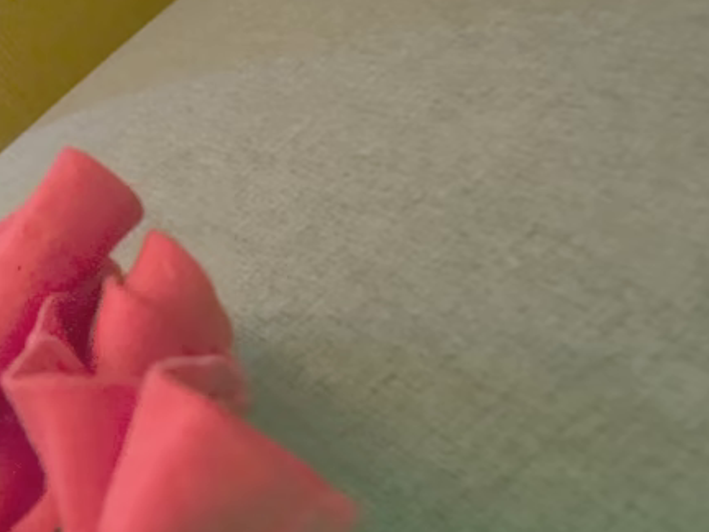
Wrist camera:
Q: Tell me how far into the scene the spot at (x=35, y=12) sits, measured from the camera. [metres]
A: 0.439 m
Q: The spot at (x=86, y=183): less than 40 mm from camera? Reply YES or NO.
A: NO
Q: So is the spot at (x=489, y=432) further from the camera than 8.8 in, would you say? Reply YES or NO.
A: NO
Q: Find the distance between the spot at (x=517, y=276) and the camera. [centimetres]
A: 16.3 cm
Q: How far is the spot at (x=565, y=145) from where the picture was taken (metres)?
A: 0.186 m
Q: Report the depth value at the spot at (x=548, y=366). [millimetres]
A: 146 mm
